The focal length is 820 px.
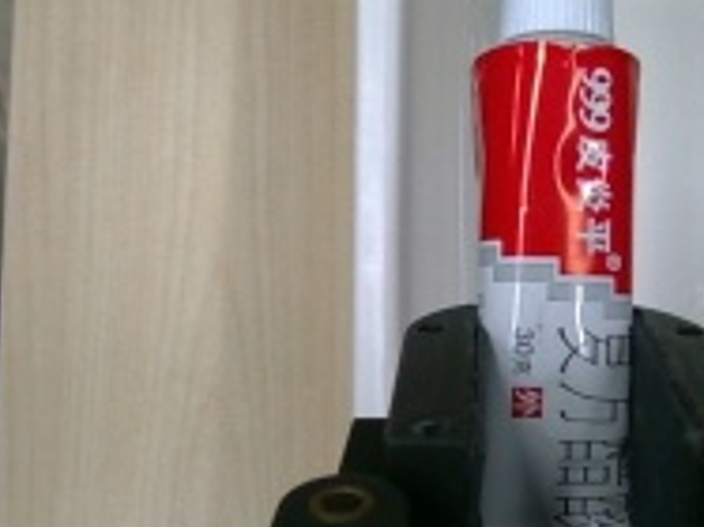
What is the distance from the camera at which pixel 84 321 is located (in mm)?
271

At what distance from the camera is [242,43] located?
0.28 m

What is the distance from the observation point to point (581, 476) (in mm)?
80

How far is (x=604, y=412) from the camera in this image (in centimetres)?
8.1

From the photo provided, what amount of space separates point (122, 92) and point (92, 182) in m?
0.03

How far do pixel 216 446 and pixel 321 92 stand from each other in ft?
0.39

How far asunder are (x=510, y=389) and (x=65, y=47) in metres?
0.24

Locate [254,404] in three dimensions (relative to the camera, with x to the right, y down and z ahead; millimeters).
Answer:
(-30, 44, 261)

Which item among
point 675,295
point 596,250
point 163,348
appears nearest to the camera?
point 596,250

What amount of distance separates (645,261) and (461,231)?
5.9cm

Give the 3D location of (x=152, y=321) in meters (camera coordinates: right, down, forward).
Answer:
(-0.061, 0.019, 0.269)

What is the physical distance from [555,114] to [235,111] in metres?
0.20

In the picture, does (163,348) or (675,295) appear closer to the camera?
(675,295)

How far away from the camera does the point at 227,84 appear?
0.28 metres

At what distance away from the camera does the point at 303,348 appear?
26.2 cm

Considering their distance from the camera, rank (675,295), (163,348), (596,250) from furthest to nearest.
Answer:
(163,348) → (675,295) → (596,250)

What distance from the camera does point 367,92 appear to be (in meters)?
0.12

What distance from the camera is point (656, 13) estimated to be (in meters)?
0.26

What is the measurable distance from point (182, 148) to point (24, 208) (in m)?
0.05

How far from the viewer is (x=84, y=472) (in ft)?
0.87

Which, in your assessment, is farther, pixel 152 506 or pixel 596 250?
pixel 152 506

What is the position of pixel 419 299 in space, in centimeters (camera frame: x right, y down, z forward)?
(2.2, 1.1, 25.9)
